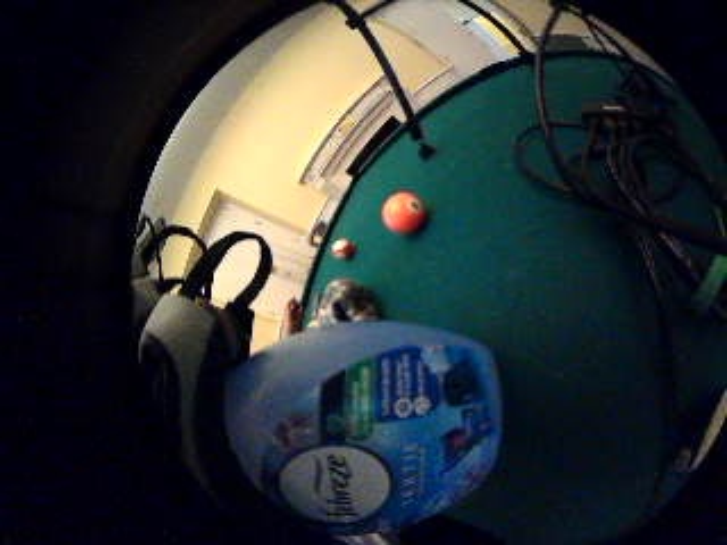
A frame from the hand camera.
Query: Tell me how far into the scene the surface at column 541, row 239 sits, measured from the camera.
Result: 0.132 metres
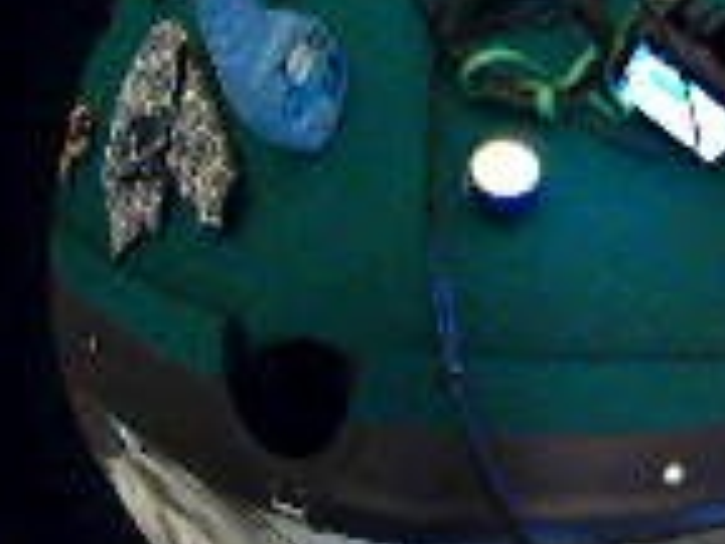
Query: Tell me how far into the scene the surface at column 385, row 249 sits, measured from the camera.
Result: 0.337 metres
